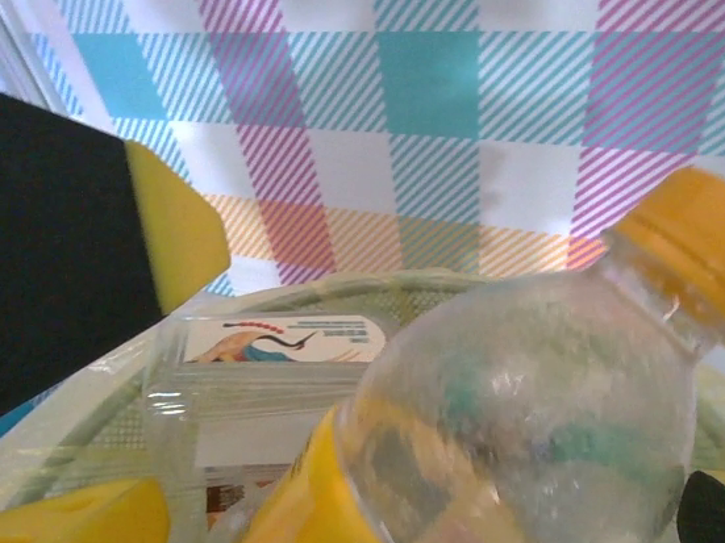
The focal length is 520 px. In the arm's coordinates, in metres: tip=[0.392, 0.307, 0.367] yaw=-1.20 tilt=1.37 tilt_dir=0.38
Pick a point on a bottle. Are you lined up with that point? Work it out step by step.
Bottle: at (495, 479)
Spot straight below the gripper: (423, 501)
Gap right in the picture ≈ 0.013 m
Gap up in the picture ≈ -0.003 m
Picture right, in the arm's axes = (cos(yaw), sin(yaw)) = (cos(-1.20), sin(-1.20)) = (0.362, -0.932)
Picture up, in the arm's axes = (-sin(yaw), cos(yaw)) = (0.932, 0.362)
Move = gap right · picture right + gap up · picture up = 0.013 · (0.362, -0.932) + (-0.003) · (0.932, 0.362) = (0.002, -0.013) m
New position = tip + move = (0.392, 0.307) + (0.002, -0.013) = (0.394, 0.294) m
Distance to move = √(0.002² + (-0.013)²) = 0.013 m
Lined up (within 0.02 m)? 0.013 < 0.02, so yes
